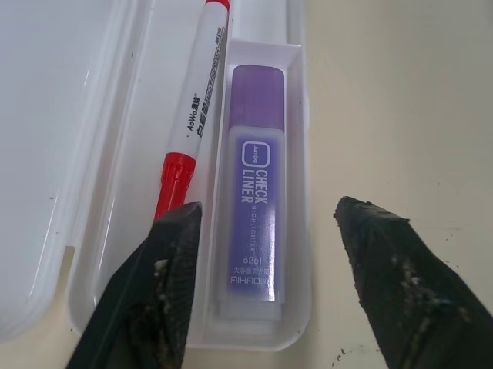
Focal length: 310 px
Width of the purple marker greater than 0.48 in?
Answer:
Yep.
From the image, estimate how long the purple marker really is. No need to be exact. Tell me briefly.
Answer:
About 5 in, I think.
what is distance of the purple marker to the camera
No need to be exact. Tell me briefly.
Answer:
Somewhere near 5 in.
